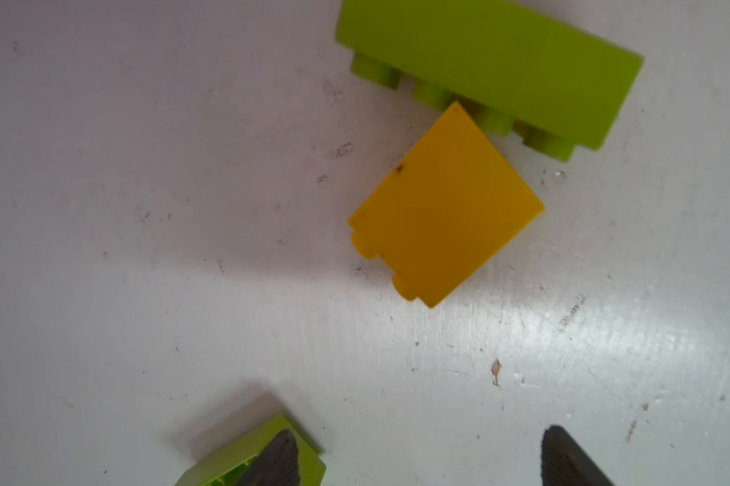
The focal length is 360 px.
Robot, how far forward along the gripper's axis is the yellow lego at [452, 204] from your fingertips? Approximately 2.2 centimetres
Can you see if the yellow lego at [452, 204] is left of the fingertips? No
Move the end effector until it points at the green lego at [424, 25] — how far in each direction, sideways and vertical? Right: 0.3 centimetres / up: 9.3 centimetres
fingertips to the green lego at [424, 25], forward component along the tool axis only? Approximately 2.8 centimetres
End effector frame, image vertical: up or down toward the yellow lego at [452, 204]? Up
